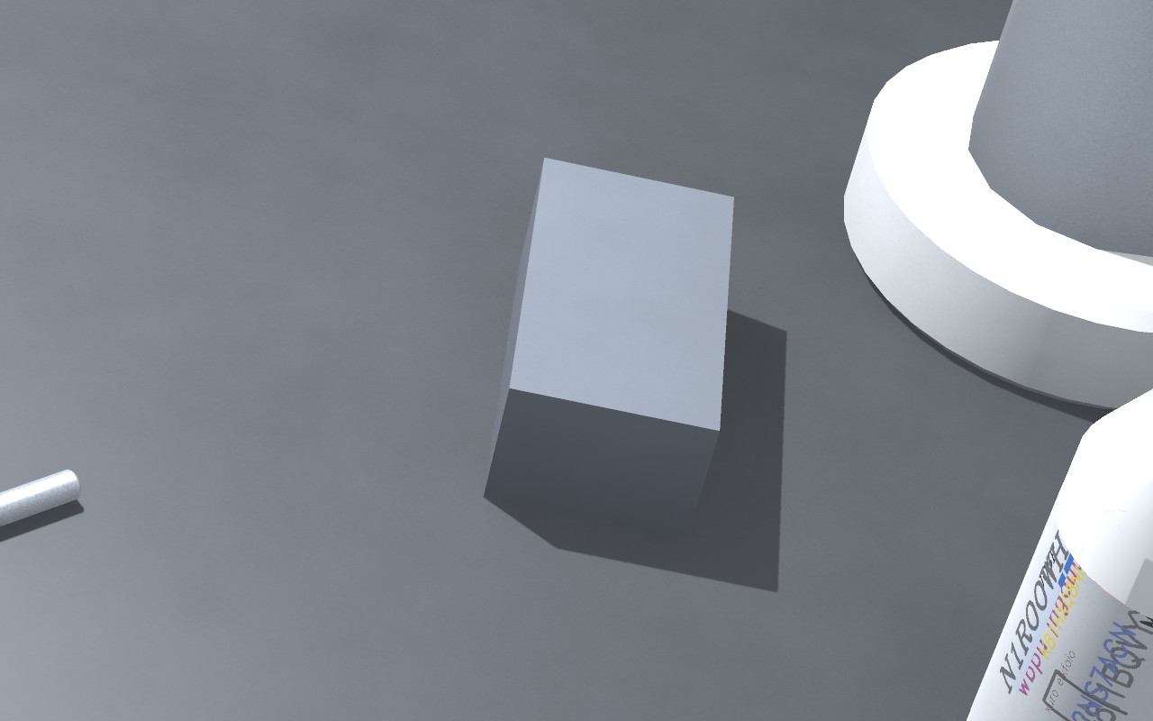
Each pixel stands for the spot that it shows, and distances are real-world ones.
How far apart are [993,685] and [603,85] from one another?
280 mm

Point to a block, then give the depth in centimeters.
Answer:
[614,350], 71.8 centimeters

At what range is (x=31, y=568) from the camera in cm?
67.2

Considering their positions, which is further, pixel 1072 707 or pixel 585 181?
pixel 585 181

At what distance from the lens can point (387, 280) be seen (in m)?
0.779

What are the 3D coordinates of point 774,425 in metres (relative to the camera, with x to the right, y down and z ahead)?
(0.052, 0.017, 0.764)

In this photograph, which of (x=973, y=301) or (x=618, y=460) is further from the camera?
(x=973, y=301)

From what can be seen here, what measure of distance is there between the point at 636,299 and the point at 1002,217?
12.1 centimetres

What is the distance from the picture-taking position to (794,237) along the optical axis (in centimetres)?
83.1

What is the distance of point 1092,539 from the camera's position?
2.007ft

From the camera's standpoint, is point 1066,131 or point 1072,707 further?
point 1066,131

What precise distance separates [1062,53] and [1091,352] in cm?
8.0

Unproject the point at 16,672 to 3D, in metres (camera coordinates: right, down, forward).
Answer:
(-0.124, 0.069, 0.646)

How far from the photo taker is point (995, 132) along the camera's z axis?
803 mm

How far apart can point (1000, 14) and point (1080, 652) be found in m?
0.371

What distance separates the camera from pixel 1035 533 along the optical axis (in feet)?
2.466

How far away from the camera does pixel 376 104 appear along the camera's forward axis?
0.841 metres

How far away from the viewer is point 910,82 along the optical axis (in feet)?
2.757
